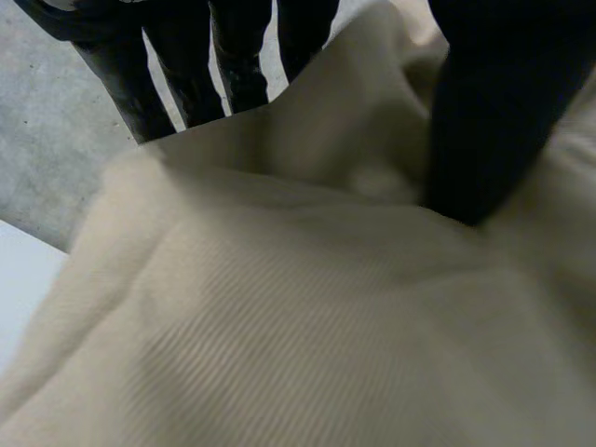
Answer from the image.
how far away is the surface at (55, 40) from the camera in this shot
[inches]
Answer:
17.2 in.
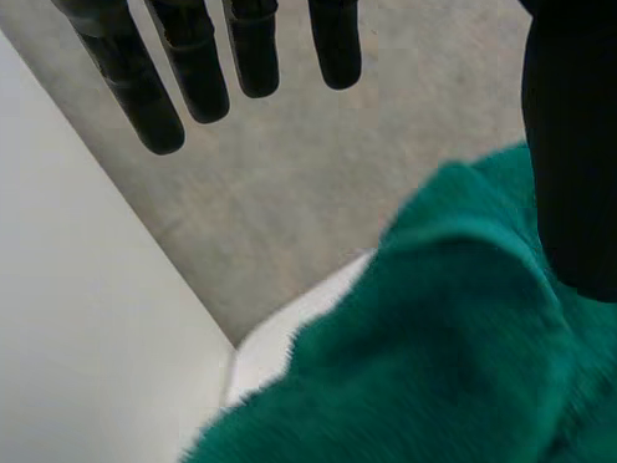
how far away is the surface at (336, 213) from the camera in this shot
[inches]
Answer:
20.5 in.
